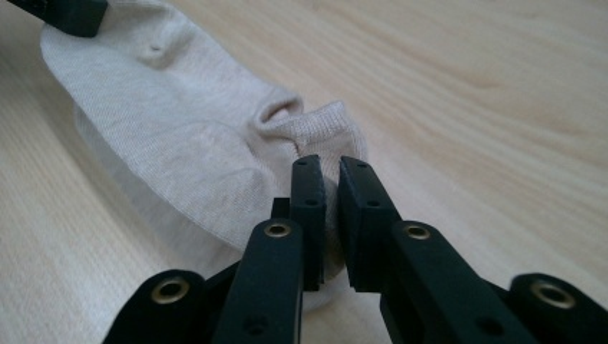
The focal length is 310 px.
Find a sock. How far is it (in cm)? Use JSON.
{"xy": [197, 132], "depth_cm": 11.4}
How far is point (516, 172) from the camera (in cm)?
15.5
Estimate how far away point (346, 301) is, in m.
0.119
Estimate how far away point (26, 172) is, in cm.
14.5
